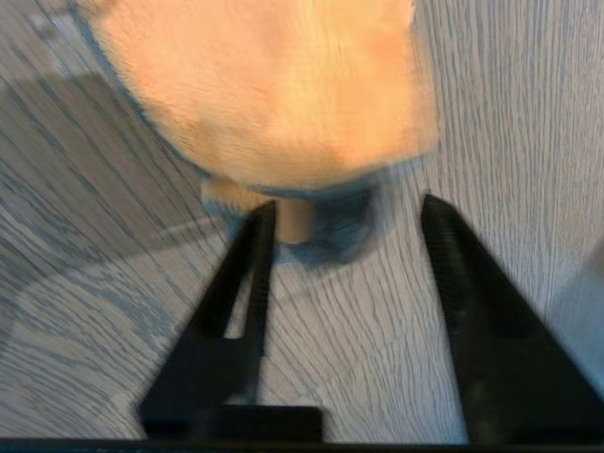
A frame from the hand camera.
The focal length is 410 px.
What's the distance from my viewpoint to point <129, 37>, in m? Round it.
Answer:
roughly 0.13 metres
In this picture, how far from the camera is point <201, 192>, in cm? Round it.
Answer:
roughly 18 centimetres
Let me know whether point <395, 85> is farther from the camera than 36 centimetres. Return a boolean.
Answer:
false
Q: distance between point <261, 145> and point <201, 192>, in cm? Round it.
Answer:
roughly 7 centimetres
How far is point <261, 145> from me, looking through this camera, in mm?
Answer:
roughly 125 millimetres
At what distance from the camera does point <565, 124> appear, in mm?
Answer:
roughly 251 millimetres
